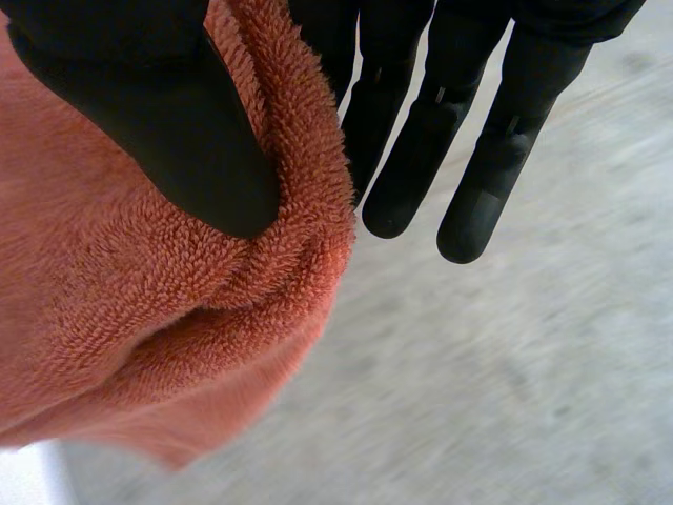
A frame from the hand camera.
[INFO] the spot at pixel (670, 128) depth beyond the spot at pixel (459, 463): 147 millimetres
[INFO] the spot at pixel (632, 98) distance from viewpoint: 670 millimetres
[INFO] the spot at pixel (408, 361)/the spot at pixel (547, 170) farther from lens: the spot at pixel (547, 170)
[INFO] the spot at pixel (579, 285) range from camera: 578 millimetres
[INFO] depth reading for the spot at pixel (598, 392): 535 millimetres
